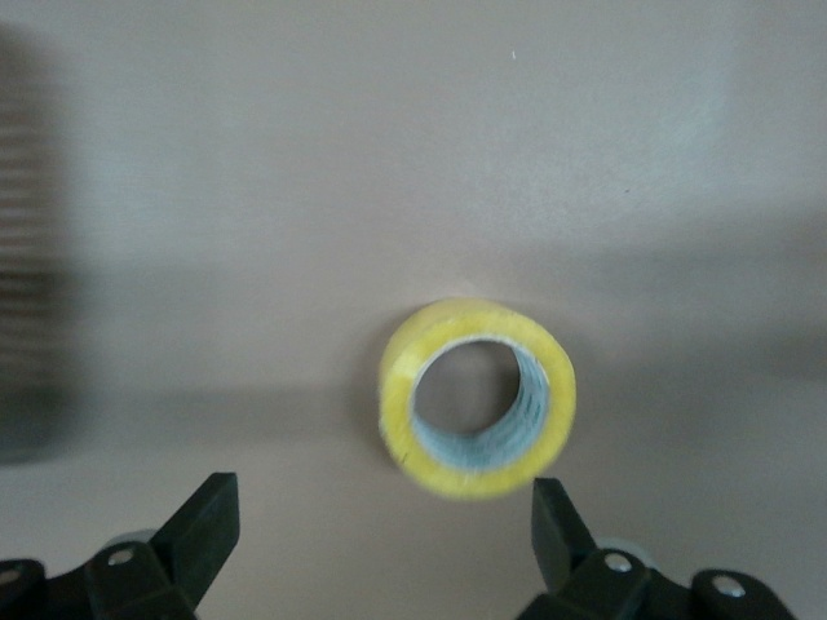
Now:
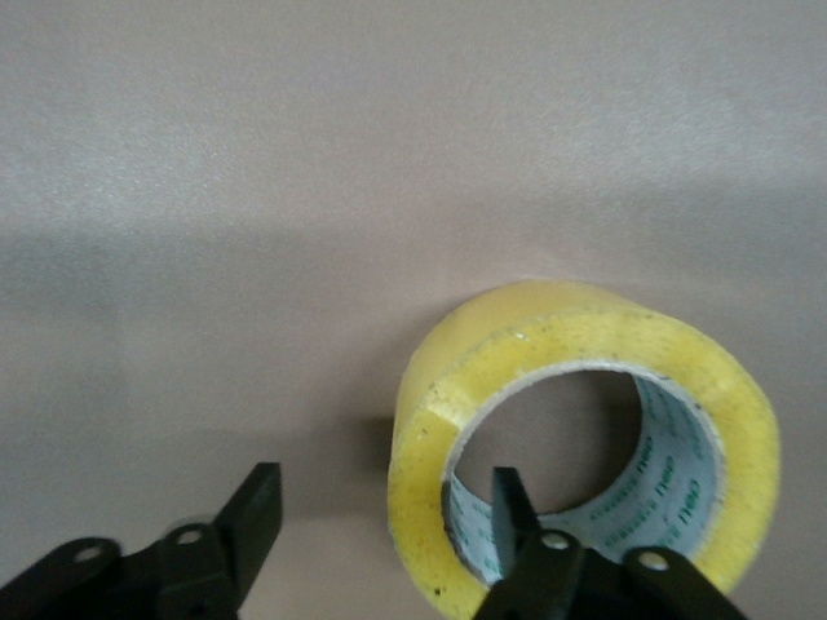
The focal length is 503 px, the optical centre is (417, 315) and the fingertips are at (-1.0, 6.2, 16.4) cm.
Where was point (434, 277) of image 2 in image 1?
[405, 292]
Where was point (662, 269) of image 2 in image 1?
[530, 293]
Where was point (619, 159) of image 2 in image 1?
[507, 233]
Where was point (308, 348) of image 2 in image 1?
[332, 332]
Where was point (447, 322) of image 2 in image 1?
[413, 316]
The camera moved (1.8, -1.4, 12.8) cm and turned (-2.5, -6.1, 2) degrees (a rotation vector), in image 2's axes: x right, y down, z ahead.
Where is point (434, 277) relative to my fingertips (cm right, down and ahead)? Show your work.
Match in image 1: (405, 292)
Lens distortion: small, but the point shifts too little to triangulate reliably
Depth ≈ 16.4 cm
Right of the camera = (x - centre x) * depth / focal length = (434 - 417) * 16.4 / 503 = 0.6 cm
Down from the camera = (y - centre y) * depth / focal length = (277 - 315) * 16.4 / 503 = -1.2 cm
From the fingertips = (right, down, depth) - fingertips = (0.6, -1.2, 16.4) - (-1.0, 6.2, 16.4) = (1.6, -7.4, 0.0) cm
Between the fingers? no
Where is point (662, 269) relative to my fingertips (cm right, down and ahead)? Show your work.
Match in image 1: (530, 293)
Lens distortion: small
Without the rotation = (530, 293) rotated by (2.5, 6.1, -2) degrees = (587, 265)
Parallax in x = 587 - 662 = -75 px
Pixels from centre = 587 - 417 = 170 px
Depth = (focal length * move right - pixels from centre * move ahead) / parallax = (503 * 1.8 - 170 * 12.8) / (-75) = (905.4 - 2176) / (-75) = -1270.6 / (-75) = 16.9 cm
Right of the camera = (x - centre x) * depth / focal length = (662 - 417) * 16.9 / 503 = 8.2 cm
Down from the camera = (y - centre y) * depth / focal length = (269 - 315) * 16.9 / 503 = -1.5 cm
From the fingertips = (right, down, depth) - fingertips = (8.2, -1.5, 16.9) - (-1.0, 6.2, 16.4) = (9.2, -7.7, 0.5) cm
Between the fingers? no
